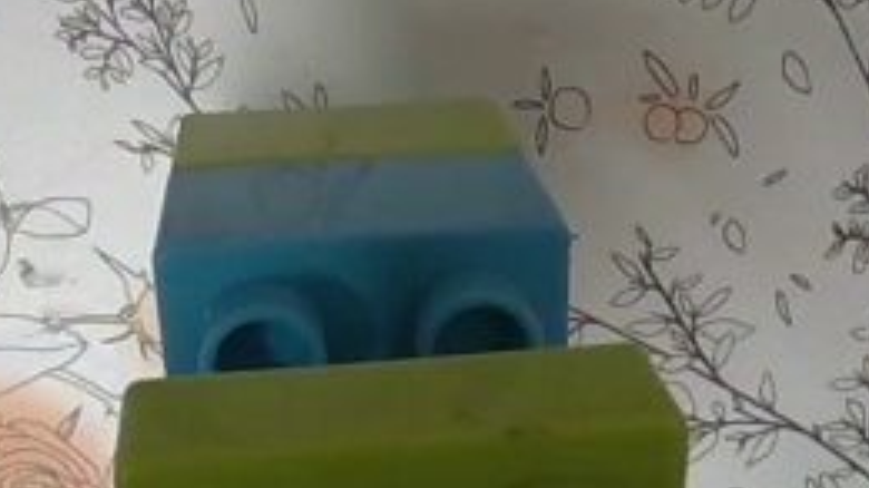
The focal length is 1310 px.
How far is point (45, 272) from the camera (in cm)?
17.7
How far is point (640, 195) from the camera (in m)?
0.18
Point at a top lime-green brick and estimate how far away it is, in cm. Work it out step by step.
Position in the image: (459, 122)
Edges: (177, 143), (507, 125)
Size in the image = sqrt((507 - 177)**2 + (143 - 125)**2) = 330 px
Real size ~ 3.0 cm
Depth = focal length * real size / size in the image = 1310 * 3.0 / 330 = 11.9 cm
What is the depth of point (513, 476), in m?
0.07
